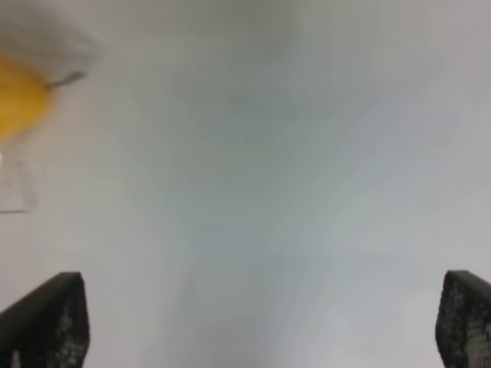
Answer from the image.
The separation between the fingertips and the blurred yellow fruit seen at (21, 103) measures 21.5 cm.
